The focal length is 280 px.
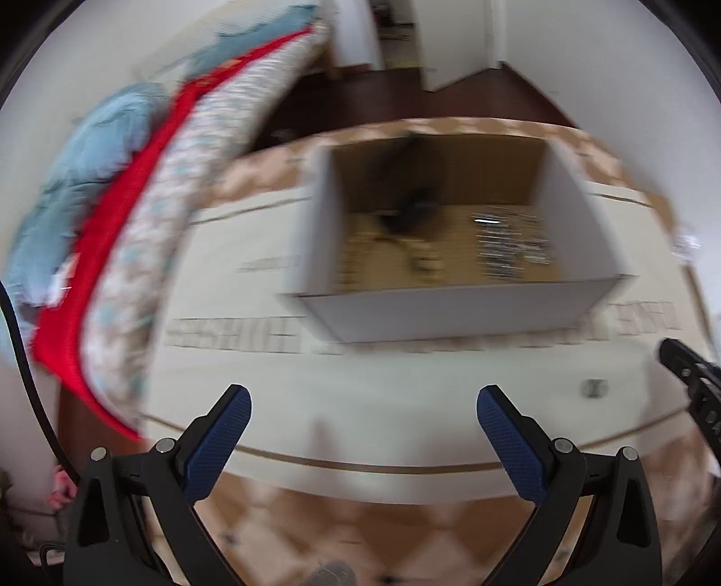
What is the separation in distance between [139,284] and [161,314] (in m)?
0.10

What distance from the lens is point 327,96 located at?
1.35 metres

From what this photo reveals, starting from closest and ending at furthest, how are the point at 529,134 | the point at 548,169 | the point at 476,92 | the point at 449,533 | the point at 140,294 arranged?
the point at 449,533, the point at 548,169, the point at 529,134, the point at 140,294, the point at 476,92

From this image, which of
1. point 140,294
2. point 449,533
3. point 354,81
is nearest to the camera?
point 449,533

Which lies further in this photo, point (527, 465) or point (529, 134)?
point (529, 134)

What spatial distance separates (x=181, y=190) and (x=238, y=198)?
164 mm

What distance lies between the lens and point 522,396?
0.15 meters

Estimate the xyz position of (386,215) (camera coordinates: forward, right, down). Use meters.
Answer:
(0.203, 0.018, -0.069)

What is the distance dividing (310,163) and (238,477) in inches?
12.46

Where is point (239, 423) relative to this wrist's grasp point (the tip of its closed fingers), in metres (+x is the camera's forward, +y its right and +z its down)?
(-0.036, -0.048, 0.012)

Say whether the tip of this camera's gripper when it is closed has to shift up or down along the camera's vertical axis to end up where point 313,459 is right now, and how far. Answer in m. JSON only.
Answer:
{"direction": "down", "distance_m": 0.064}

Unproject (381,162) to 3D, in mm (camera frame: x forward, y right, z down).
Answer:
(184, 14, -105)

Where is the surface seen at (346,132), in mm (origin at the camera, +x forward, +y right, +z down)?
(303, -20, -221)

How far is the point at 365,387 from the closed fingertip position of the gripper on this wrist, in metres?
0.04

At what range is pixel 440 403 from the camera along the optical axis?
0.16 m

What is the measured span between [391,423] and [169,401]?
0.20 metres

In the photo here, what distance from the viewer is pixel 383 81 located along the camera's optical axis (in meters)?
1.33

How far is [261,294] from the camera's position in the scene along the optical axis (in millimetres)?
220

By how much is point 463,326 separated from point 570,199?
4.83 inches

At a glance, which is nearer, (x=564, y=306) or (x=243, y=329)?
(x=564, y=306)

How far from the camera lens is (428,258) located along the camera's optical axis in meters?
0.20

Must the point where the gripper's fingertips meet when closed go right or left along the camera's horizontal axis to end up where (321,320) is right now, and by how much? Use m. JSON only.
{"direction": "left", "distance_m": 0.023}

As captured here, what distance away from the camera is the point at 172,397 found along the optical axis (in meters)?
0.20

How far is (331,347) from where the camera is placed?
0.19 meters

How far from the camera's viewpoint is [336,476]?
0.15 metres

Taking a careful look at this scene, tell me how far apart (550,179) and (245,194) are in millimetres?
312

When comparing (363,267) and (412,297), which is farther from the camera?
(363,267)
